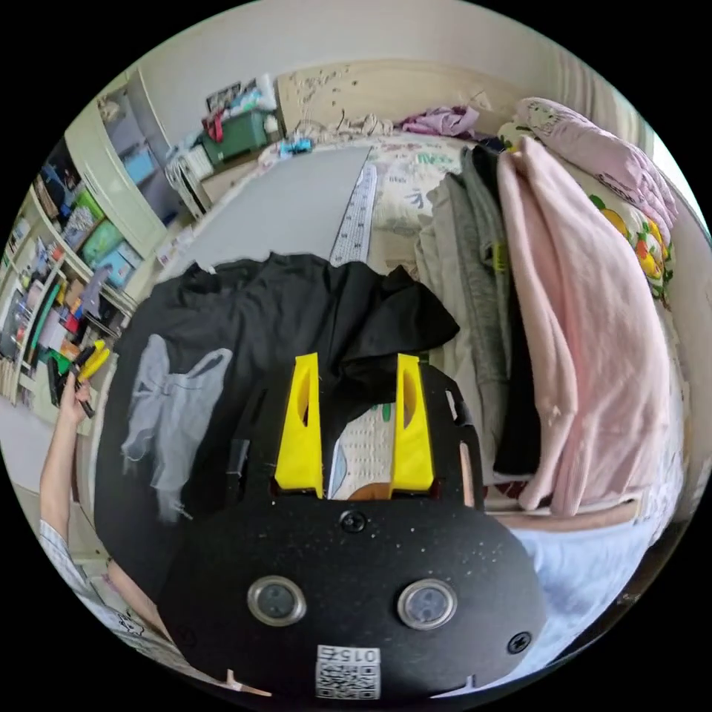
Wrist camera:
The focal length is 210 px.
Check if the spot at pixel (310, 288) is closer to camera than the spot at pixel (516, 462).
No.

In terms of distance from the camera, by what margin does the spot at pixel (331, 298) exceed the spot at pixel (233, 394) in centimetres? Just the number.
3.7

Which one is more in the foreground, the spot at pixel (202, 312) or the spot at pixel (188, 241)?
spot at pixel (202, 312)

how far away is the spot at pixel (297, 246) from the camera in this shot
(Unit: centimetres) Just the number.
35.3

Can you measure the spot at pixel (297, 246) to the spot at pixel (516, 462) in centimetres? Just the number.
44.5

